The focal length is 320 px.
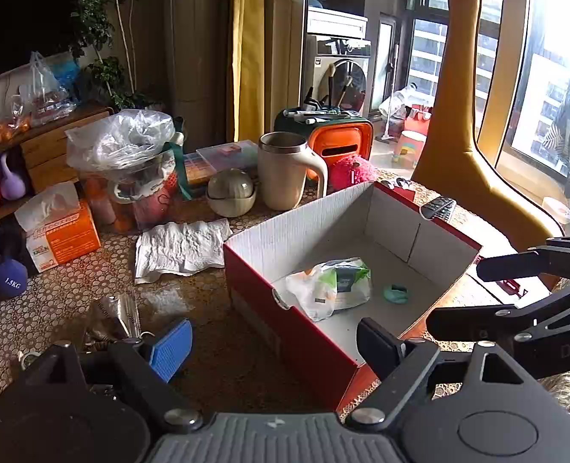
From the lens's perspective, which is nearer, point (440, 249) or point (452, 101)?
point (440, 249)

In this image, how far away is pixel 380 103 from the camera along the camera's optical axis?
2625 millimetres

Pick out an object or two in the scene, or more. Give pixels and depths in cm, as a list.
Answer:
- cream plastic mug (285, 175): 56.6 cm
- wrinkled white paper towel (179, 248): 51.2 cm

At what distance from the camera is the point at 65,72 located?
1.29m

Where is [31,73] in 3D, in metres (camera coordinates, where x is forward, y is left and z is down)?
(1.075, 1.257, -0.821)

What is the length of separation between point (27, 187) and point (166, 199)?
1.32 meters

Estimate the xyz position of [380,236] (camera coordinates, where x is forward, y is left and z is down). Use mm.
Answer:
(532, -164, 8)

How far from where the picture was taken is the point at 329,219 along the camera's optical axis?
0.48 m

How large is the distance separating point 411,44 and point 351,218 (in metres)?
2.75

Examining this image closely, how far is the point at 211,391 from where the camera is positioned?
1.049 ft

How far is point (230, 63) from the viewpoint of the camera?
1.43 meters

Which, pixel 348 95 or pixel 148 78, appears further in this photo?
pixel 348 95

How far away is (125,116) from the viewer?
0.46 meters

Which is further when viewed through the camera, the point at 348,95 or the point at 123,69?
the point at 348,95

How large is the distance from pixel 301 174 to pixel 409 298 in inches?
11.30

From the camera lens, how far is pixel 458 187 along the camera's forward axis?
0.97m

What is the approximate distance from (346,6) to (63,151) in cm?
192.9

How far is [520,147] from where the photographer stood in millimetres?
2117
